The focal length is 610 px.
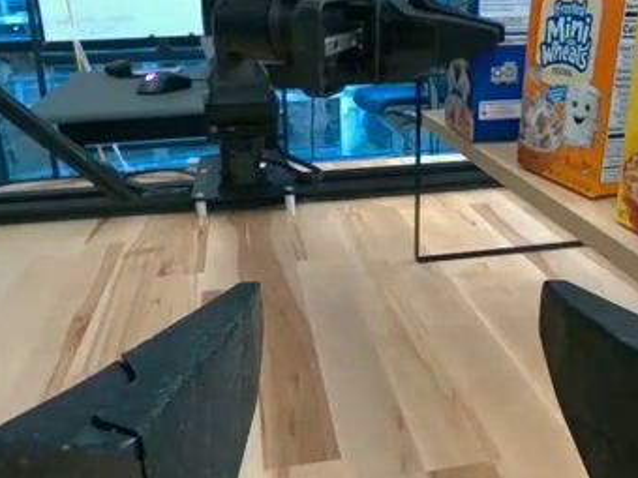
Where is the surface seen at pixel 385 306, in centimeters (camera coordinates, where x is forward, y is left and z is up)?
(51.4, -5.7, -5.6)

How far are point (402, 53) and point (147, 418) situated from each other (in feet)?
1.153

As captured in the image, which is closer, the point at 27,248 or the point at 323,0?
the point at 323,0

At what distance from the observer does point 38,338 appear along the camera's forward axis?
0.493 metres

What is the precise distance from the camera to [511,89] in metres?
0.416

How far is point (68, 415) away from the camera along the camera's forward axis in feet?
0.209

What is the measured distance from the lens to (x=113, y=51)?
3.166m

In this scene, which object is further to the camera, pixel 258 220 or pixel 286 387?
pixel 258 220

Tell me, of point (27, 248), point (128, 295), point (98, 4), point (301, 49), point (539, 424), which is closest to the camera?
point (301, 49)

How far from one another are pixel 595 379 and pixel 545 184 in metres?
0.263

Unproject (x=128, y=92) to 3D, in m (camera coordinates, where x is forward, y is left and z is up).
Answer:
(1.252, 0.389, 0.302)

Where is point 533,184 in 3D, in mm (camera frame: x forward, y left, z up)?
(330, -120, 30)

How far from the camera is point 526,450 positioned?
1.150 feet

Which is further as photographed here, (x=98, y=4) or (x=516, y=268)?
(x=98, y=4)

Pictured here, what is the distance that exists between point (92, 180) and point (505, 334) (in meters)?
0.523

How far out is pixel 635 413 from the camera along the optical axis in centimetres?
7.6

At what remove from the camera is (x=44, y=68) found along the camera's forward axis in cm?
344.1

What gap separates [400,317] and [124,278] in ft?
0.876

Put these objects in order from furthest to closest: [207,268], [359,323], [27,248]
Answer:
[27,248]
[207,268]
[359,323]

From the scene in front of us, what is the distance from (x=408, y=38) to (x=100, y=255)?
0.414 meters

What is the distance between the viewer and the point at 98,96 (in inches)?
48.87

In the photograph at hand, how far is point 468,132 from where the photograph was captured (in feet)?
1.428
